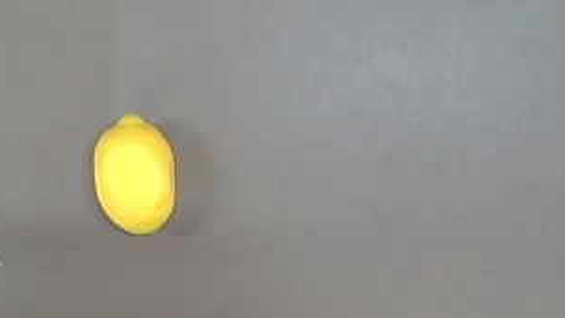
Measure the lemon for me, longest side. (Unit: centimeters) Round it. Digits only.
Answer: 9
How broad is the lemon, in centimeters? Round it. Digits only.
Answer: 6
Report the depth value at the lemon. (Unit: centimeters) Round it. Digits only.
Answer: 53
